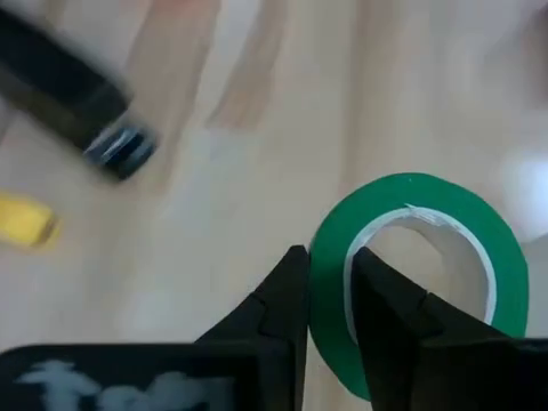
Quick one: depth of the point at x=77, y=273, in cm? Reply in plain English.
From the lens, the point at x=77, y=273 is about 18.6 centimeters away.

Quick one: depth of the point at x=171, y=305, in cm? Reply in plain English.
From the lens, the point at x=171, y=305 is about 18.7 centimeters away.

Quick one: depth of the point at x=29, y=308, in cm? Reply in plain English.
From the lens, the point at x=29, y=308 is about 17.8 centimeters away.

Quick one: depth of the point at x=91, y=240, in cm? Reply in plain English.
From the lens, the point at x=91, y=240 is about 19.1 centimeters away.

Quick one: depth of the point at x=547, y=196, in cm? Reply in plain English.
From the lens, the point at x=547, y=196 is about 24.2 centimeters away.

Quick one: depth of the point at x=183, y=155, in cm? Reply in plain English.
From the lens, the point at x=183, y=155 is about 21.2 centimeters away.

